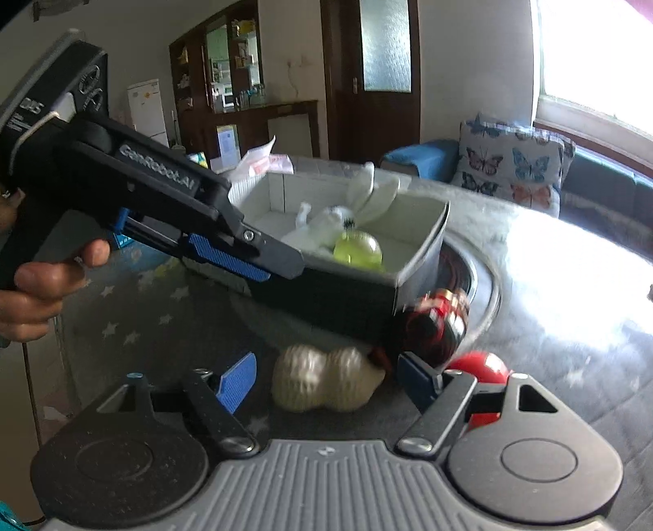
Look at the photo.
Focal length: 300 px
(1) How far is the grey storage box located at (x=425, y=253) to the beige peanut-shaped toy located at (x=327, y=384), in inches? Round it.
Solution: About 5 in.
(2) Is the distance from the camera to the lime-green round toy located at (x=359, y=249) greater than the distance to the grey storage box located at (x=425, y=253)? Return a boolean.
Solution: True
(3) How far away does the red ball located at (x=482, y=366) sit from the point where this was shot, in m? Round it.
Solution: I'd say 0.17 m.
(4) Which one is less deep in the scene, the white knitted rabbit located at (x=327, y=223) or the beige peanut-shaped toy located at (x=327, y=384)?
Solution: The beige peanut-shaped toy is nearer the lens.
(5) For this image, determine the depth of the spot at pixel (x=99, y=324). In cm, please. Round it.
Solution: That's 28 cm.
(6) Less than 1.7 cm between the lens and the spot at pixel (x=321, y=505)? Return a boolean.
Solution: False
